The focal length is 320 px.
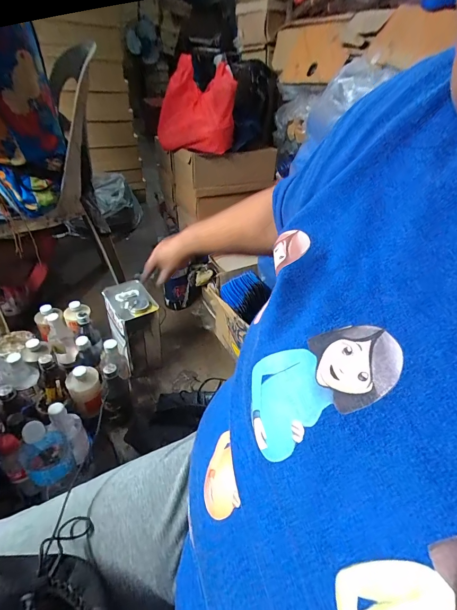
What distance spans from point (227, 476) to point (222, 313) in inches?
29.16

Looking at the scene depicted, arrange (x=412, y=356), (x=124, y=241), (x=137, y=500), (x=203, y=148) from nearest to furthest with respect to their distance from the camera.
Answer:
(x=412, y=356)
(x=137, y=500)
(x=203, y=148)
(x=124, y=241)

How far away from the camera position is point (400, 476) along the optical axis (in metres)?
0.130

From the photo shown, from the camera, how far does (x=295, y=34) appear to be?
2.906 feet

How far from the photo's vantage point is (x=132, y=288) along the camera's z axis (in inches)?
35.29

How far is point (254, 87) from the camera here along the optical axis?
102.3 cm

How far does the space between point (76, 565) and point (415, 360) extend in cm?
28.2

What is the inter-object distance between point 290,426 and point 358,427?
32 millimetres

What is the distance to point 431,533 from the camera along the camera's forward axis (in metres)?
0.114

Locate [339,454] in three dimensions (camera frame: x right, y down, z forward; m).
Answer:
(0.050, 0.068, 0.144)

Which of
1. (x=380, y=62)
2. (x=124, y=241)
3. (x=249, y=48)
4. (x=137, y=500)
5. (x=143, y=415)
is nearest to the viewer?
(x=137, y=500)

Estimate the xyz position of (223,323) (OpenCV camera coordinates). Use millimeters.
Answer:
(-14, 58, 976)

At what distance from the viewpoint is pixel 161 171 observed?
1.317 metres

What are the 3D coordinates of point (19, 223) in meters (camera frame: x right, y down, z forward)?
(-0.533, -0.209, 0.811)

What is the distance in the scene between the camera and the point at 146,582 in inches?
10.23

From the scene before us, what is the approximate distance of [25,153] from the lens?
741 millimetres

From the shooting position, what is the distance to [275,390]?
0.172 metres

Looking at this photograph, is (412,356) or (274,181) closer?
(412,356)

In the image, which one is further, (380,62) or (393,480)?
(380,62)

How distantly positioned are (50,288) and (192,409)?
753 mm

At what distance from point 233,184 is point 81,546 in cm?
101.6

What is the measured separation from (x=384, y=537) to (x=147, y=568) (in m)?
0.227

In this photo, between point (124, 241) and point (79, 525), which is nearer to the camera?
point (79, 525)
